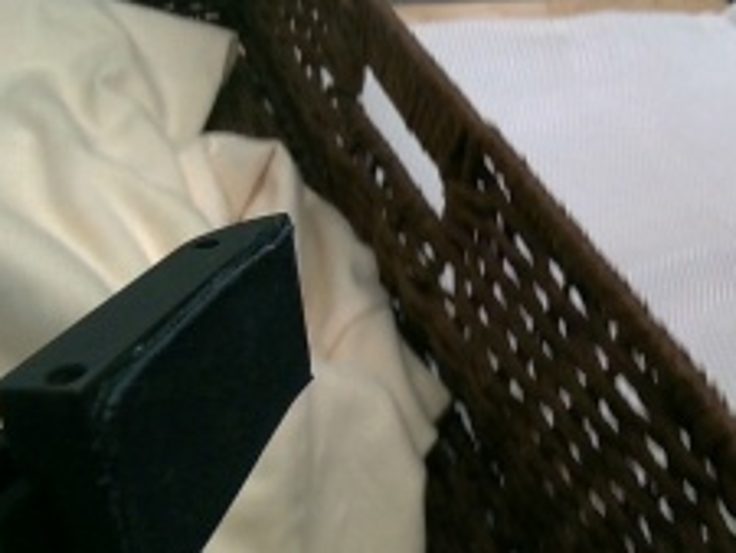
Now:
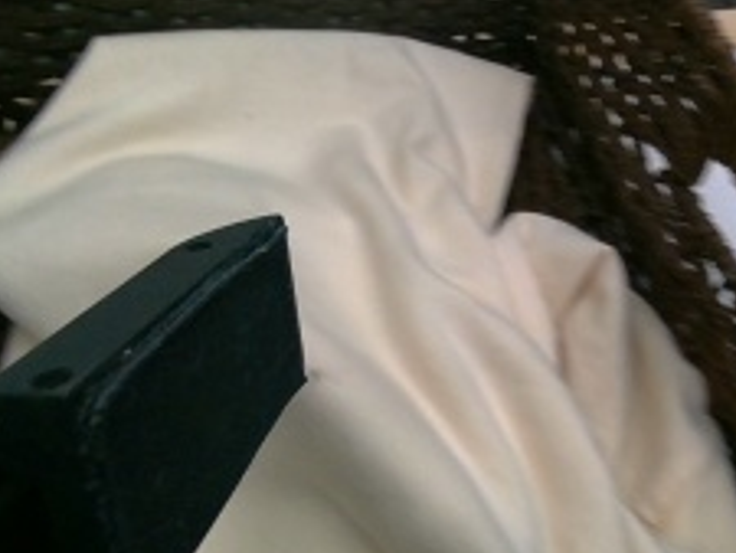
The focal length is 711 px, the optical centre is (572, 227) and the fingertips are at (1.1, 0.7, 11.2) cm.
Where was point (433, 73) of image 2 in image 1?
[131, 25]
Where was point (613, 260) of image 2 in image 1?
[284, 155]
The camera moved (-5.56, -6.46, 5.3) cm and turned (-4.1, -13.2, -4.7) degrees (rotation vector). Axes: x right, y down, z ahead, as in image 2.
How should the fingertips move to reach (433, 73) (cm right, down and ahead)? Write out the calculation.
Match in image 1: (131, 25)
Lens distortion: small
Without the rotation = (131, 25) rotated by (4.1, 13.2, 4.7) degrees = (343, -34)
Shift in y = -34 - 73 = -107 px
Pixels from centre = -34 - 227 = -261 px
Depth = (focal length * move down - pixels from centre * move ahead) / shift = (711 * (-6.46) - (-261) * 5.3) / (-107) = (-4593.06 - (-1383.3)) / (-107) = -3209.76 / (-107) = 30.0 cm
Right of the camera = (x - centre x) * depth / focal length = (433 - 572) * 30.0 / 711 = -5.9 cm
Down from the camera = (y - centre y) * depth / focal length = (73 - 227) * 30.0 / 711 = -6.5 cm
Offset = (right, down, depth) - fingertips = (-5.9, -6.5, 30.0) - (1.1, 0.7, 11.2) = (-7.0, -7.2, 18.8) cm
Would closing now pinch that exact spot? no
